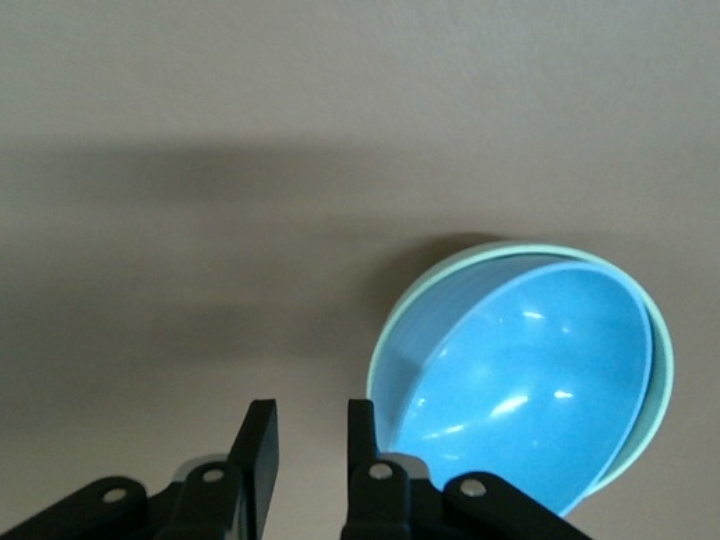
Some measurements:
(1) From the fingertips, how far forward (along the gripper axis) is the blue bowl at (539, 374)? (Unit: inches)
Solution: 4
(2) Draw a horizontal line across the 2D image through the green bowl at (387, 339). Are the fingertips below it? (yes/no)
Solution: yes
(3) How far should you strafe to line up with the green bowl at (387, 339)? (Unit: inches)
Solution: right by 1
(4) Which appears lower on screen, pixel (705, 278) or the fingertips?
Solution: the fingertips
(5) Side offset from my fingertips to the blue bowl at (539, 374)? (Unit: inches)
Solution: right by 4
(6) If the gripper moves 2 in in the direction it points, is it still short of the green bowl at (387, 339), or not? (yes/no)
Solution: yes
